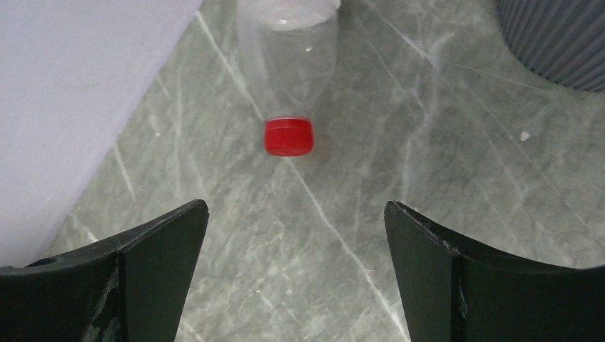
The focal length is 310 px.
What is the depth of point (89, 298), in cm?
7.0
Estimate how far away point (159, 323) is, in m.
0.103
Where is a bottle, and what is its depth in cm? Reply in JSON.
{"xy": [286, 28], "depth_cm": 21.3}
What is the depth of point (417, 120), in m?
0.200
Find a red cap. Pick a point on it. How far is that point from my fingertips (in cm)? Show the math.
Where the fingertips would meet: pixel (296, 208), depth ~ 14.9 cm
Red cap: pixel (288, 131), depth ~ 18.8 cm
Forward = object depth - fingertip depth = 18.8 - 14.9 = 3.9 cm
Right of the fingertips ~ -0.6 cm
Down from the fingertips ~ -4.2 cm
Distance = sqrt(forward**2 + right**2 + down**2) = sqrt(3.9**2 + (-0.6)**2 + (-4.2)**2) = 5.8 cm
